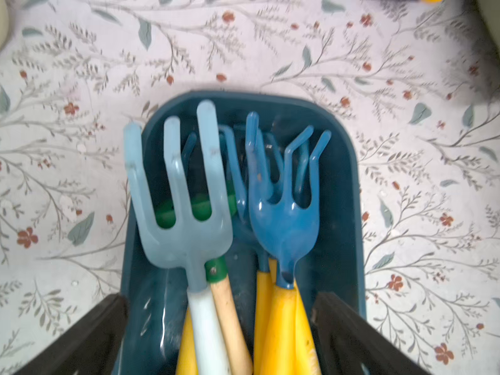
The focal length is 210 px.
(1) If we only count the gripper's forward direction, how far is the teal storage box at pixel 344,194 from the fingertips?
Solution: 7.9 cm
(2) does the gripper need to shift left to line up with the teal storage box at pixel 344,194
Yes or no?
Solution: no
